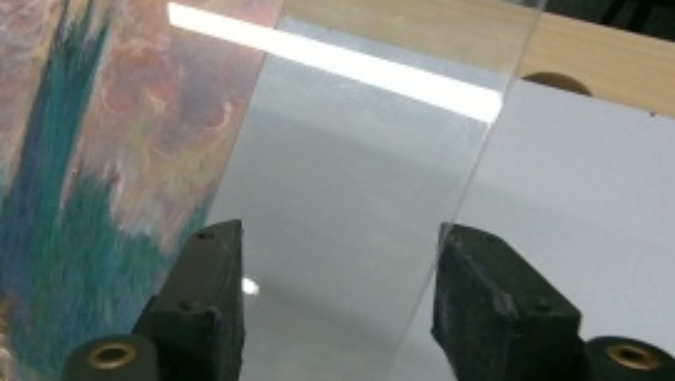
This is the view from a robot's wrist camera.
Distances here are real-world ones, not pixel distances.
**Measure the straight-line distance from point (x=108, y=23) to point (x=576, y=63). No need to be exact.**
roughly 14 inches

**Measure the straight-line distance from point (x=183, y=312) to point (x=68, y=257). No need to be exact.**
roughly 2 inches

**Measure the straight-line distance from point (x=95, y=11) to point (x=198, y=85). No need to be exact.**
roughly 1 inch

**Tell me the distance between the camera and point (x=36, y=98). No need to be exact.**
The depth is 4 inches.

